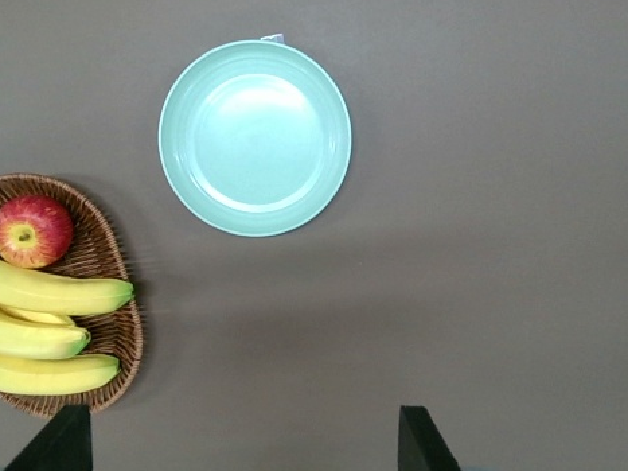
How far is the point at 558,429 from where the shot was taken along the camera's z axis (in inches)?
23.92

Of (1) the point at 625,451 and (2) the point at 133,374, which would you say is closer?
(2) the point at 133,374

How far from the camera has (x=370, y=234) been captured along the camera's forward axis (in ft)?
1.858

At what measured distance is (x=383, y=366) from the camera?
594 mm

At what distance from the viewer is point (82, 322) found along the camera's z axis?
1.865 ft

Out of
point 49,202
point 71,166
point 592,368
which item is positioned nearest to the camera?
point 49,202

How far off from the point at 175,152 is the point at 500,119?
1.108ft

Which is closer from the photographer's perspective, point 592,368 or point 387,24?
point 387,24

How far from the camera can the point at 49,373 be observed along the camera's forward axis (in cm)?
53.4

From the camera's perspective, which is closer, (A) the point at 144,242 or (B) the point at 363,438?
(A) the point at 144,242

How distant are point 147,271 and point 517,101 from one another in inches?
17.03

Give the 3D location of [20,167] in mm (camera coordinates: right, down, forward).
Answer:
(-323, -75, 550)

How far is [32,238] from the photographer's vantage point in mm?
497

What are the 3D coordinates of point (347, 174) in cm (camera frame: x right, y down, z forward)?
(3.5, -6.5, 55.4)

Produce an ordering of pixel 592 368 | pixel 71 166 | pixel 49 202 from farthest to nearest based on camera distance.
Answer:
pixel 592 368, pixel 71 166, pixel 49 202

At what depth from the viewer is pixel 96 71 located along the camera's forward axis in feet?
1.746

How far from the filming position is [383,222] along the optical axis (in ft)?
1.850

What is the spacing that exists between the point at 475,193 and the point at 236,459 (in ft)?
1.338

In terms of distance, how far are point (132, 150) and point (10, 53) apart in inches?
6.52

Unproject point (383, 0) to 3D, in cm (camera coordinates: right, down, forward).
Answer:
(7.0, -23.7, 52.3)

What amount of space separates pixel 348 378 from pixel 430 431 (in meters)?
0.472

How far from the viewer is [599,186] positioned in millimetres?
558

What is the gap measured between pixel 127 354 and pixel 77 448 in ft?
1.501
